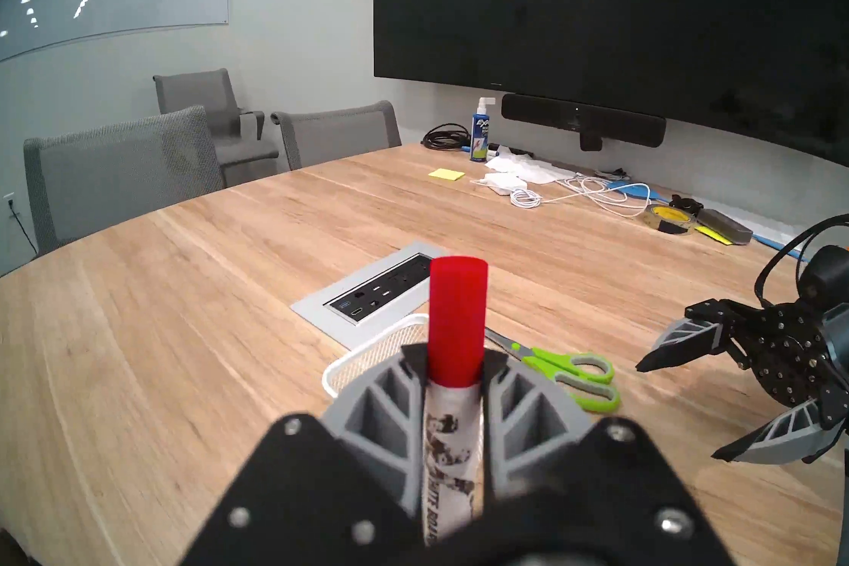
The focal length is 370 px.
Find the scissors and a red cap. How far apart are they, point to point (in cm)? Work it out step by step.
Scissors: at (560, 367), depth: about 37.8 cm
Red cap: at (458, 278), depth: about 9.8 cm
Offset in the image plane: about 15.2 cm
Depth offset = 37.8 - 9.8 = 28.0 cm
Total distance = sqrt(offset in the image plane^2 + depth offset^2) = sqrt(15.2^2 + 28.0^2) = 31.9 cm
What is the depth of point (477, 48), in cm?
108.9
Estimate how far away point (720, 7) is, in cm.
70.6
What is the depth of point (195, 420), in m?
0.293
